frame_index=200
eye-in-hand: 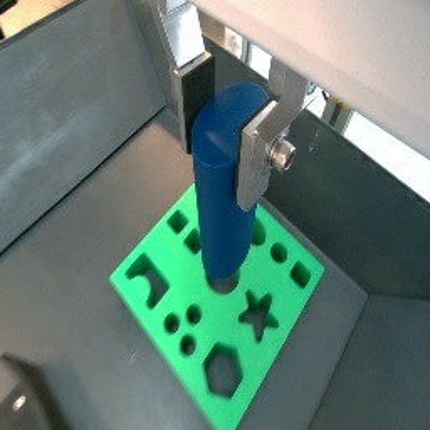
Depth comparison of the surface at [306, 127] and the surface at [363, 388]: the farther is the surface at [306, 127].
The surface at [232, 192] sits 146 mm from the camera.
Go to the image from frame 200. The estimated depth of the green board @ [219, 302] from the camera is 373 mm.
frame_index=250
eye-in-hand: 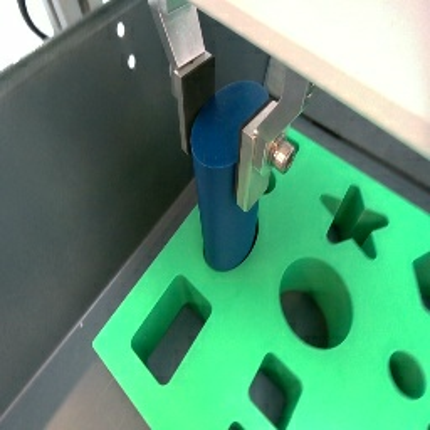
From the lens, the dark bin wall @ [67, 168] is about 198 mm away.
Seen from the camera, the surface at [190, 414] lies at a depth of 161 mm.
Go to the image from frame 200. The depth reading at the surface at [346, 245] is 426 mm.
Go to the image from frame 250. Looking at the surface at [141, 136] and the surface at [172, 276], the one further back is the surface at [141, 136].
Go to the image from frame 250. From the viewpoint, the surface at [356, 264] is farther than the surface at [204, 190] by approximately 59 mm.
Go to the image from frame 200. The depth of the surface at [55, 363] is 383 mm.
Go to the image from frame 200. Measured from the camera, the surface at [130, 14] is 546 mm away.
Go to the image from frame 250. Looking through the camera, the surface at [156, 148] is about 257 mm away.
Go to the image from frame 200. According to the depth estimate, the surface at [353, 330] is 410 mm from the camera.
